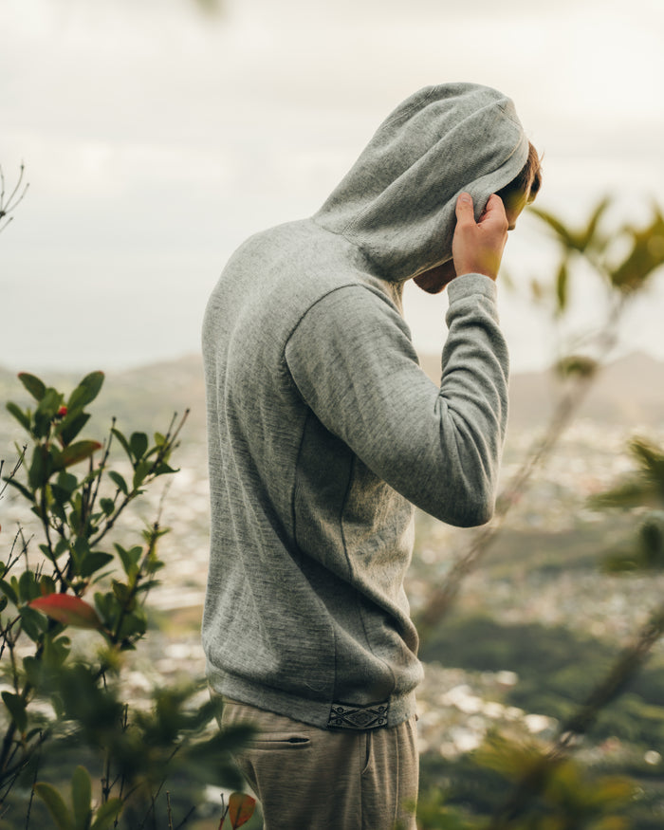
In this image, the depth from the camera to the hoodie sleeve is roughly 147 centimetres.
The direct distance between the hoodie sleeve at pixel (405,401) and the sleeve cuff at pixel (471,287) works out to 23 centimetres.
